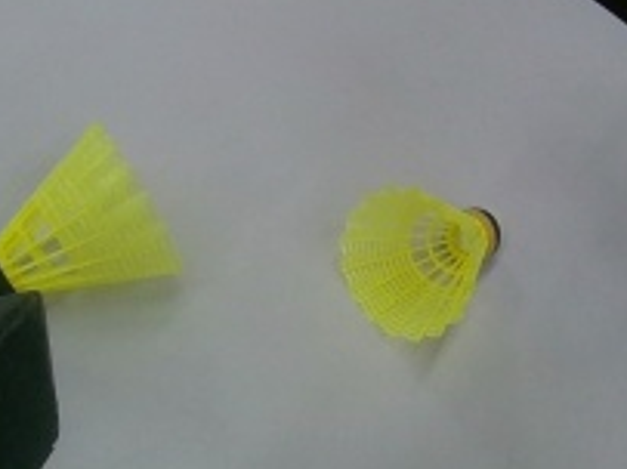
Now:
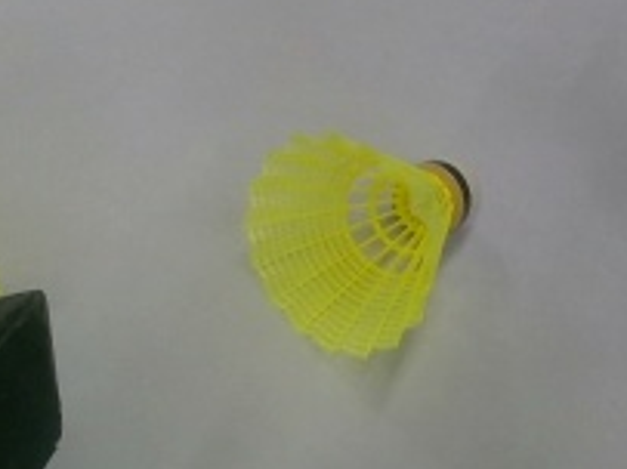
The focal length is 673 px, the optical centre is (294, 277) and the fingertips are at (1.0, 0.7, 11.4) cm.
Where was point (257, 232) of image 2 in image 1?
[348, 247]
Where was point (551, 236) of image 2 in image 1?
[559, 271]
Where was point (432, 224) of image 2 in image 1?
[471, 253]
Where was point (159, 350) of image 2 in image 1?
[275, 324]
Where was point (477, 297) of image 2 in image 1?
[499, 310]
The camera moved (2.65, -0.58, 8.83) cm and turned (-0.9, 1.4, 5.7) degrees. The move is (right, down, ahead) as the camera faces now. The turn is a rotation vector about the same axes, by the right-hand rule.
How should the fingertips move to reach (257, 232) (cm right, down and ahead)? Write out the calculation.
In image 1: (348, 247)
Lens distortion: small
Without the rotation = (348, 247) rotated by (0.9, -1.4, -5.7) degrees = (328, 232)
Disparity in x = 328 - 257 = 71 px
Pixels from centre = 328 - 294 = 34 px
Depth = (focal length * move right - pixels from centre * move ahead) / disparity = (673 * 2.65 - 34 * 8.83) / 71 = (1783.45 - 300.22) / 71 = 1483.23 / 71 = 20.9 cm
Right of the camera = (x - centre x) * depth / focal length = (257 - 294) * 20.9 / 673 = -1.1 cm
Down from the camera = (y - centre y) * depth / focal length = (232 - 277) * 20.9 / 673 = -1.4 cm
From the fingertips = (right, down, depth) - fingertips = (-1.1, -1.4, 20.9) - (1.0, 0.7, 11.4) = (-2.1, -2.1, 9.5) cm
Between the fingers? no
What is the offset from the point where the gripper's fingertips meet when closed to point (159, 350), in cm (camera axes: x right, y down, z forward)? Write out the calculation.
In image 1: (275, 324)
Lens distortion: small
Without the rotation = (275, 324) rotated by (0.9, -1.4, -5.7) degrees = (263, 316)
Disparity in x = 263 - 159 = 104 px
Pixels from centre = 263 - 294 = -31 px
Depth = (focal length * move right - pixels from centre * move ahead) / disparity = (673 * 2.65 - (-31) * 8.83) / 104 = (1783.45 - (-273.73)) / 104 = 2057.18 / 104 = 19.8 cm
Right of the camera = (x - centre x) * depth / focal length = (159 - 294) * 19.8 / 673 = -4.0 cm
Down from the camera = (y - centre y) * depth / focal length = (350 - 277) * 19.8 / 673 = 2.1 cm
From the fingertips = (right, down, depth) - fingertips = (-4.0, 2.1, 19.8) - (1.0, 0.7, 11.4) = (-5.0, 1.4, 8.4) cm
Between the fingers? no
